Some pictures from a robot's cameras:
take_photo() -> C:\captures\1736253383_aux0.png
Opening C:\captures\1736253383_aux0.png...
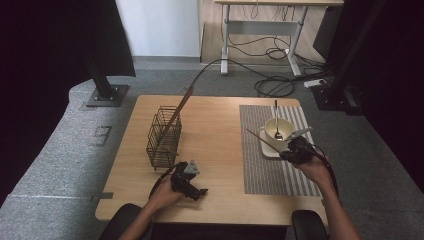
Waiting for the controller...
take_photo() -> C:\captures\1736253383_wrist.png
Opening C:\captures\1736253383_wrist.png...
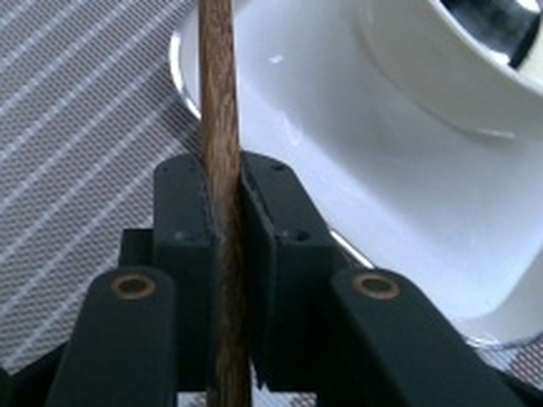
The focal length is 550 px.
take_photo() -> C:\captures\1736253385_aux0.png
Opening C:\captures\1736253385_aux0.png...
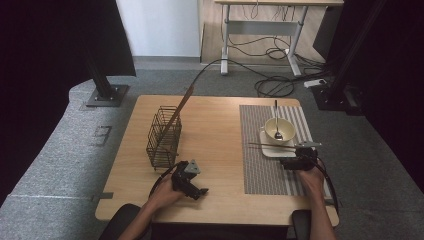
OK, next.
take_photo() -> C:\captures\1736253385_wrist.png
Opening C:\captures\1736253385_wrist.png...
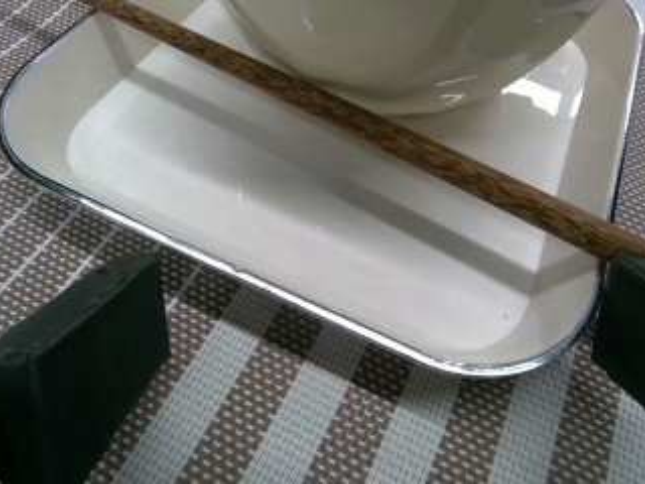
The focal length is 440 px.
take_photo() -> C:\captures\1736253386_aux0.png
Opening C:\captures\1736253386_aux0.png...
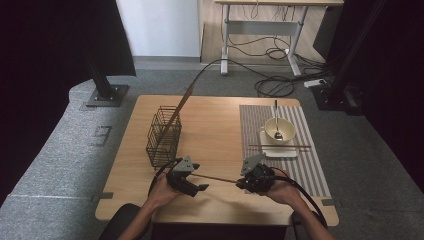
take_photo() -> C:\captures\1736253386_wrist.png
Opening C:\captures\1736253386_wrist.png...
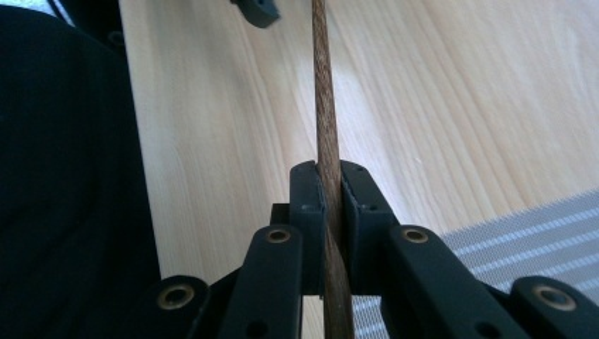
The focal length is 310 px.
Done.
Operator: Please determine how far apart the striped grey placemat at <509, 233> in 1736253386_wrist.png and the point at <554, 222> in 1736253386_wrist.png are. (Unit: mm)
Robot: approx. 32 millimetres
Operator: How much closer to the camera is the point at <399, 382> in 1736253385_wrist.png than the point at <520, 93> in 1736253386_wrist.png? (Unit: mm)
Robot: 122 millimetres
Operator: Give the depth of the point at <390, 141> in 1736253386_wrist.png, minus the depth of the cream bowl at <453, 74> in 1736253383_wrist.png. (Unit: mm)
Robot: 55 millimetres
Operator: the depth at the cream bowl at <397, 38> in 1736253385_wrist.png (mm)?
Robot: approx. 85 millimetres
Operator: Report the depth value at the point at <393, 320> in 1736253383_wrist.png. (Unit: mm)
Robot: approx. 70 millimetres
